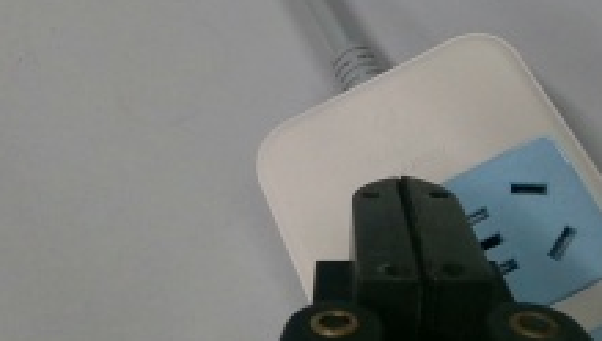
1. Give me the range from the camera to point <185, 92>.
196 millimeters
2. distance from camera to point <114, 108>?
201 millimeters
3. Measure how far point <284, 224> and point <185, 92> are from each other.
74 millimeters
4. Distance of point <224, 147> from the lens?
185 millimeters
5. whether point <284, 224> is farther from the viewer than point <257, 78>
no
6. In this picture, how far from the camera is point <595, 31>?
167 millimeters
